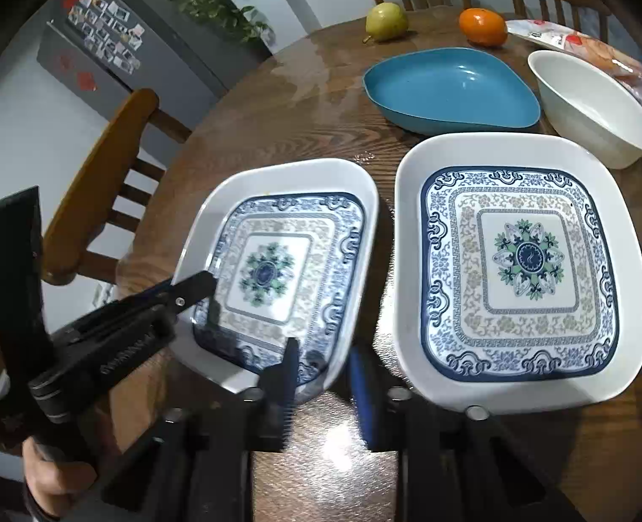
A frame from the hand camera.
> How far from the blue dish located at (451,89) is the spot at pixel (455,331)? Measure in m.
0.195 metres
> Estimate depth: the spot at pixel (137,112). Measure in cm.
36.5 centimetres
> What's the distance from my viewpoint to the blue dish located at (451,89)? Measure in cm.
16.7 centimetres
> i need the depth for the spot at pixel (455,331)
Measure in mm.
107 millimetres
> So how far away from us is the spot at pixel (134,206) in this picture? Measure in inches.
16.9 inches
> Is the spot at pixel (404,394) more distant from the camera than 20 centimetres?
no
